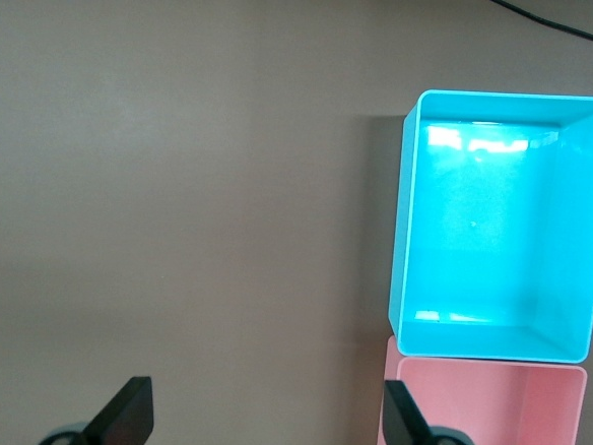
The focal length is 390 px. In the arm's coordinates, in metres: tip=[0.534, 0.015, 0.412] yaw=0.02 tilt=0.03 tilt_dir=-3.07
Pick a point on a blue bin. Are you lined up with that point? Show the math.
Blue bin: pixel (498, 97)
Where the gripper would land: (294, 252)
Gap right in the picture ≈ 0.237 m
Gap up in the picture ≈ 0.191 m
Picture right, in the arm's axes = (cos(yaw), sin(yaw)) = (cos(0.02), sin(0.02)) = (1.000, 0.020)
Picture up, in the arm's axes = (-sin(yaw), cos(yaw)) = (-0.020, 1.000)
Move = gap right × picture right + gap up × picture up = 0.237 × (1.000, 0.020) + 0.191 × (-0.020, 1.000) = (0.233, 0.196) m
New position = tip + move = (0.534, 0.015) + (0.233, 0.196) = (0.767, 0.211) m
Length of the move = √(0.233² + 0.196²) = 0.304 m
Lined up (within 0.02 m)? 0.304 ≥ 0.02, so no
